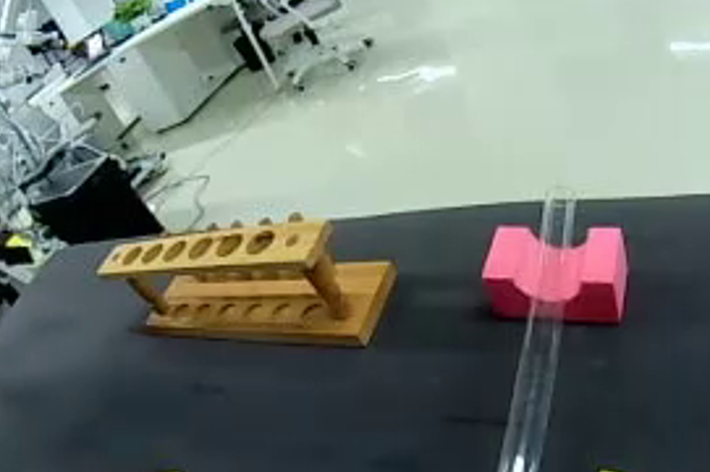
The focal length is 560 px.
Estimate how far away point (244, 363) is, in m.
0.405
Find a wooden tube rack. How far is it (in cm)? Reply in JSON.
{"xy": [221, 292], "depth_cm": 45.4}
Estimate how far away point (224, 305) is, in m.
0.443
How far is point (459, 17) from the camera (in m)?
3.048
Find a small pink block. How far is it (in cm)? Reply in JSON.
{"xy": [588, 274], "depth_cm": 29.3}
